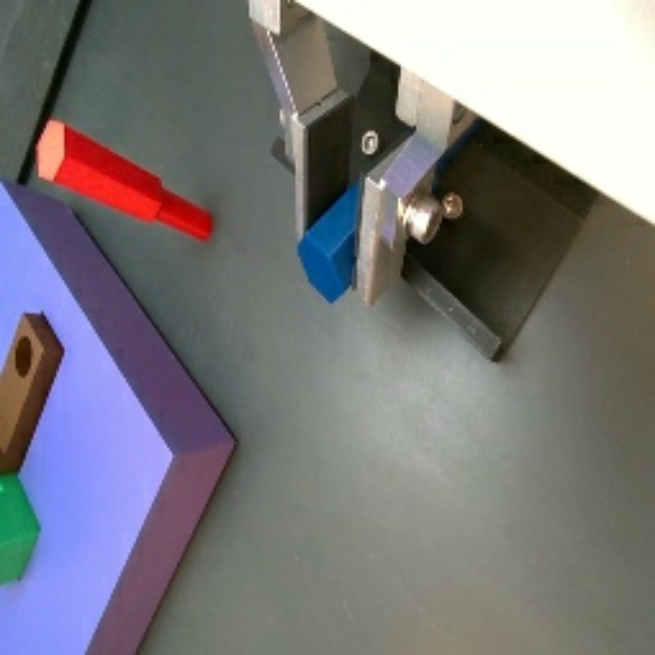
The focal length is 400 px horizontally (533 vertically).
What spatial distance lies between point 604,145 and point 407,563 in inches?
6.93

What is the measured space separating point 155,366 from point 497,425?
19.3 centimetres

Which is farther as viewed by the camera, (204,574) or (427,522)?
(204,574)

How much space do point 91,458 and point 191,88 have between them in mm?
195

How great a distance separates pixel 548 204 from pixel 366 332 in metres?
0.095

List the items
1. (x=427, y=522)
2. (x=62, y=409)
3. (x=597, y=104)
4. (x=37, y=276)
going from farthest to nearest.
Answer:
1. (x=37, y=276)
2. (x=62, y=409)
3. (x=427, y=522)
4. (x=597, y=104)

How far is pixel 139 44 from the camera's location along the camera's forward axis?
31.0 centimetres

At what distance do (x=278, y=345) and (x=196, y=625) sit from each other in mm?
145

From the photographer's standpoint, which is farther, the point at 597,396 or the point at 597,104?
the point at 597,396

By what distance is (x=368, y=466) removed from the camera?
0.210 meters

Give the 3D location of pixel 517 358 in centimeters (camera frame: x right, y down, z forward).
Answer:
(8.6, 1.1, 18.3)

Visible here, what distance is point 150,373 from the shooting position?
234 millimetres

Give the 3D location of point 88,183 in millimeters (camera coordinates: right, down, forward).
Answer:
(-114, -52, 189)

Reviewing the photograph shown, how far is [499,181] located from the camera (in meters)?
0.185

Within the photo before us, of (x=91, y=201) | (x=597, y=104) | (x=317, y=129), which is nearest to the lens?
(x=597, y=104)

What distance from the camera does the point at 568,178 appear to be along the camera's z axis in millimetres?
167

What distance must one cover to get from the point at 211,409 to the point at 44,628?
5.31 inches

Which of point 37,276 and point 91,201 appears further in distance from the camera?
point 91,201

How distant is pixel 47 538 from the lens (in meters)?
0.236

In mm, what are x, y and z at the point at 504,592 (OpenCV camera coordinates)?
(79, 89, 179)

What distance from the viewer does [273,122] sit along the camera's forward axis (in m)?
0.250

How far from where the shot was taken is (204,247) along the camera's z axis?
268mm

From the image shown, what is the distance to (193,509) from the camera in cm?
23.9
